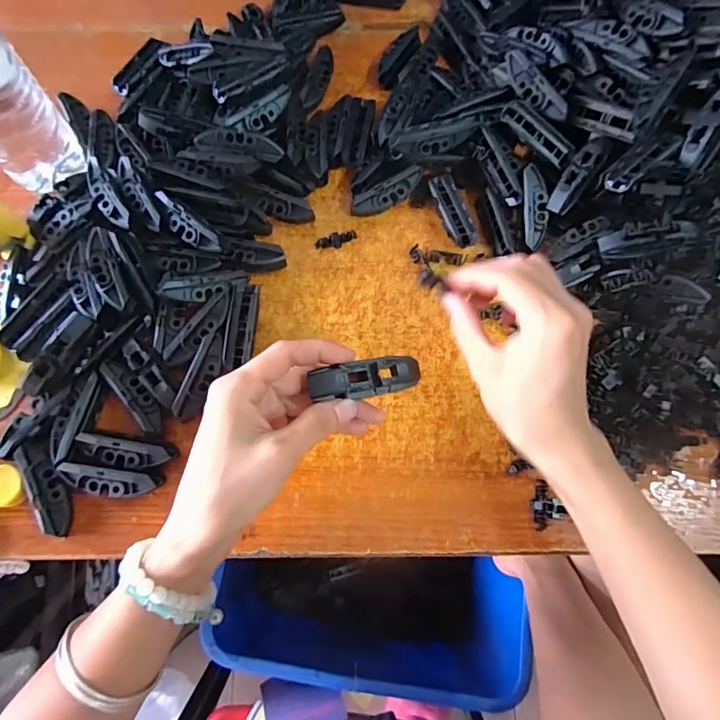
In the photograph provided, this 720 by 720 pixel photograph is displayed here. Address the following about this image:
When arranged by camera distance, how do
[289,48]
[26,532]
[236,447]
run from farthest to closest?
[289,48] > [26,532] > [236,447]

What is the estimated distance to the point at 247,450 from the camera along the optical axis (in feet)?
0.73

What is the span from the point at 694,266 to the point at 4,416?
1.750ft

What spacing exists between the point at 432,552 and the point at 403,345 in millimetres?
157

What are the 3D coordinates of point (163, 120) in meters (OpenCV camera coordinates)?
(-0.165, -0.200, 0.377)

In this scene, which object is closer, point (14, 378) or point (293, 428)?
point (293, 428)

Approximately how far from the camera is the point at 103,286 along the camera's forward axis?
338mm

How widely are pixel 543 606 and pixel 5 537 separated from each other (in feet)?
1.59

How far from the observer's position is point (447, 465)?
0.34 metres

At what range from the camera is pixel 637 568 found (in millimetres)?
244

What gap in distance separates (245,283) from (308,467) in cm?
15.7

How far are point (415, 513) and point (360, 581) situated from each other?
51.1 centimetres

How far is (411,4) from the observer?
483 mm

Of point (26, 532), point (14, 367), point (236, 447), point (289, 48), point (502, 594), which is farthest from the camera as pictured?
point (502, 594)

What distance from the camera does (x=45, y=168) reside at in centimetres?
39.4

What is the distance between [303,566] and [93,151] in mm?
658

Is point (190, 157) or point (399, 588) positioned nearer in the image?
point (190, 157)

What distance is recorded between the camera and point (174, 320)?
35.4cm

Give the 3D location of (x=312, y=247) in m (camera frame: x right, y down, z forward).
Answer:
(-0.042, -0.098, 0.398)

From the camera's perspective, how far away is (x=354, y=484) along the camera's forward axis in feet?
1.11

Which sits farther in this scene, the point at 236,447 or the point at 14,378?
the point at 14,378

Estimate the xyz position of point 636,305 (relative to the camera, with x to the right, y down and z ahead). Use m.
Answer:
(0.211, -0.041, 0.355)

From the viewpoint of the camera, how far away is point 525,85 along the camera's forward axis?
0.39m
